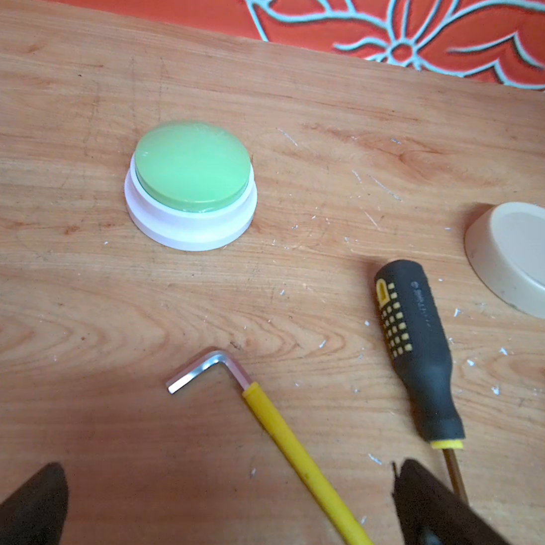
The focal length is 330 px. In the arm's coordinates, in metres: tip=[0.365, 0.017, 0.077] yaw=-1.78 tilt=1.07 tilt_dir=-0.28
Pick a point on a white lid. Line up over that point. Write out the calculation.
White lid: pixel (532, 257)
Where the gripper would land: (210, 496)
Offset right in the picture ≈ 0.212 m
Offset up in the picture ≈ 0.131 m
Picture right, in the arm's axes = (cos(yaw), sin(yaw)) = (cos(-1.78), sin(-1.78)) = (-0.208, -0.978)
Picture up, in the arm's axes = (-sin(yaw), cos(yaw)) = (0.978, -0.208)
Move = offset right * picture right + offset up * picture up = 0.212 * (-0.208, -0.978) + 0.131 * (0.978, -0.208) = (0.084, -0.235) m
New position = tip + move = (0.365, 0.017) + (0.084, -0.235) = (0.449, -0.218) m
Length of the move = sqrt(0.084^2 + (-0.235)^2) = 0.250 m
Already lined up (within 0.02 m)? 0.250 >= 0.02, so no
